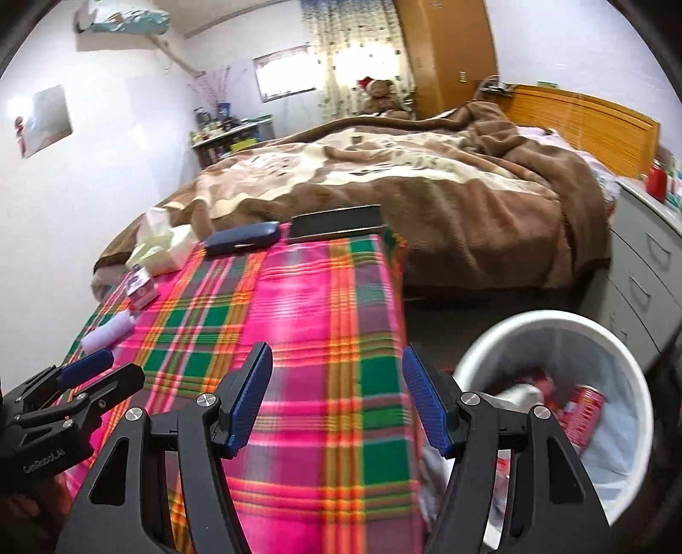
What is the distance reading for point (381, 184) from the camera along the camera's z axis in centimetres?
60.2

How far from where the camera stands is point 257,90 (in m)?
2.013

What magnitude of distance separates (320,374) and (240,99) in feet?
9.225

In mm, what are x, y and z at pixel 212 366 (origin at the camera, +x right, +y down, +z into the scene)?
(-128, 87, 248)

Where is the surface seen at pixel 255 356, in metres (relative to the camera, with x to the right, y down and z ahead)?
(-0.031, 0.029, 0.100)

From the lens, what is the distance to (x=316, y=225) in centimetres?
41.6

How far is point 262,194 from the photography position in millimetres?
779

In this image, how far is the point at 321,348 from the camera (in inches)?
9.59

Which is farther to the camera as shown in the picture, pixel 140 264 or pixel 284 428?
pixel 140 264

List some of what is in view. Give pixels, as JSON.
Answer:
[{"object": "grey drawer cabinet", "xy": [644, 273]}, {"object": "white trash bin", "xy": [631, 367]}]

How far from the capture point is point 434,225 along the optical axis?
0.552 metres

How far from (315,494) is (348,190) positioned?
0.594m

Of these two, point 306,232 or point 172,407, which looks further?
point 306,232

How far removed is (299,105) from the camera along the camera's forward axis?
6.999 feet

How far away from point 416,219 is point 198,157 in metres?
2.376

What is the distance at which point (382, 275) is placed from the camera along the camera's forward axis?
31.0 centimetres

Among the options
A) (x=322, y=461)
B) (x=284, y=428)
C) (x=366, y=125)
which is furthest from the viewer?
(x=366, y=125)

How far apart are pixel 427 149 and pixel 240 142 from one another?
74.60 inches
